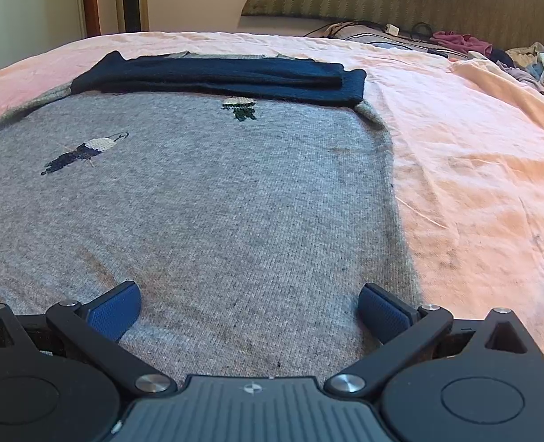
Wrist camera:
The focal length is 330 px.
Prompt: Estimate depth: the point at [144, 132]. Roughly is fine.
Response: The depth is 10 in.

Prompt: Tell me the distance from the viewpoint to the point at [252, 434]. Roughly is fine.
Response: It's 2 in away.

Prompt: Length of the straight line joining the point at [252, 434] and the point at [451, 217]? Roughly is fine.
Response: Roughly 7 in in a straight line.

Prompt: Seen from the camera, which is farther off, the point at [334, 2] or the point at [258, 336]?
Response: My answer is the point at [334, 2].

